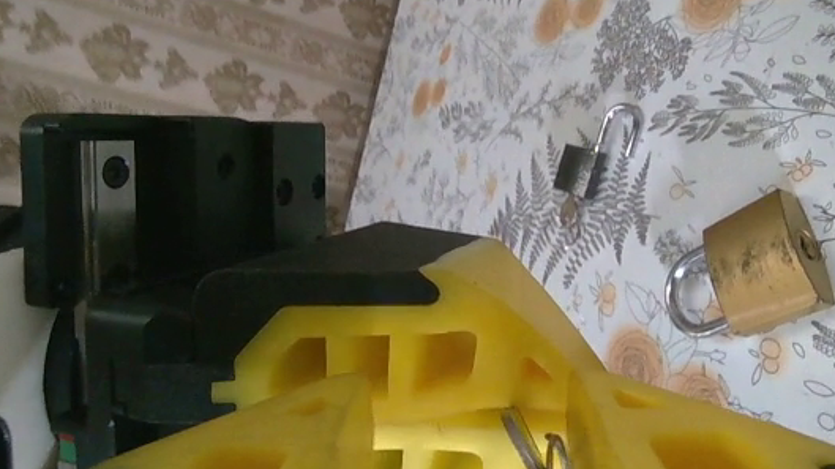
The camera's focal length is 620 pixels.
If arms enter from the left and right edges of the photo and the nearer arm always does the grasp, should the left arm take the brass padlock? no
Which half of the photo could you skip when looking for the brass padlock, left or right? left
